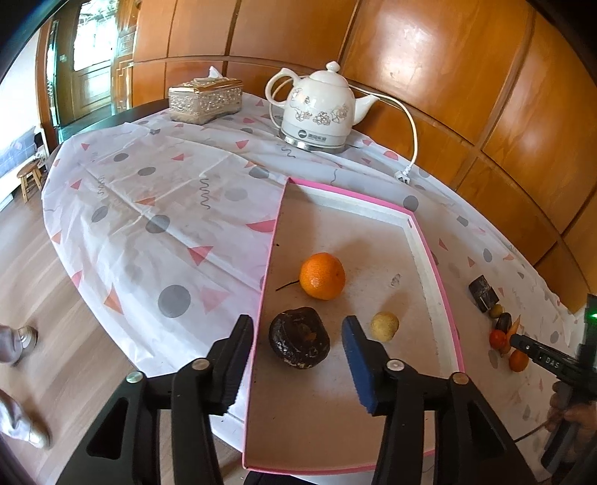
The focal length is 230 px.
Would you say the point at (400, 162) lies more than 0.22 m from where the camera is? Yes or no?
Yes.

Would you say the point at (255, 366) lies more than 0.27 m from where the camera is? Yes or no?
No.

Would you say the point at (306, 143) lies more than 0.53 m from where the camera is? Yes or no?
No.

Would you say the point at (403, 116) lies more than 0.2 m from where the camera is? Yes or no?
Yes.

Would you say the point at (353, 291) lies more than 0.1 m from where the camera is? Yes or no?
Yes.

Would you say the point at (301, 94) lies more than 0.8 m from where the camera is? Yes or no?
No.

